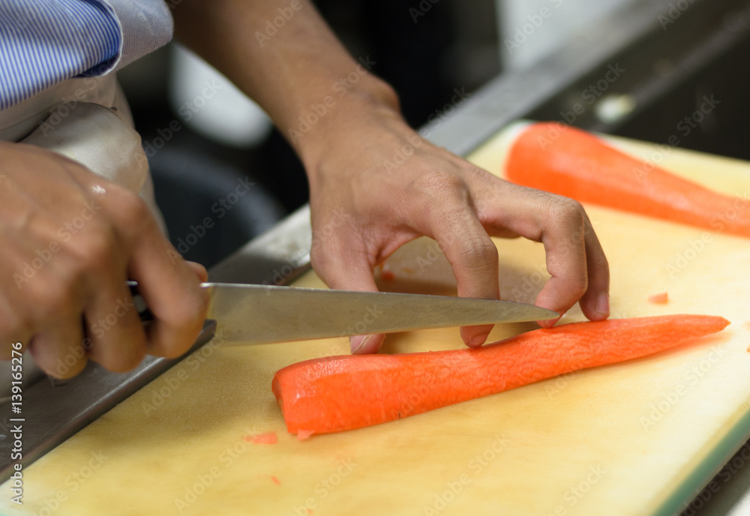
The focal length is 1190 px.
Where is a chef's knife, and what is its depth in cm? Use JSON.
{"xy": [344, 311], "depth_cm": 51.2}
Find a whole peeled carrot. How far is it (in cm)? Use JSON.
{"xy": [463, 371], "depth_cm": 54.3}
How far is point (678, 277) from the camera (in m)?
0.605
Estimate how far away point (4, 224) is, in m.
0.447
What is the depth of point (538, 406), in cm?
53.3
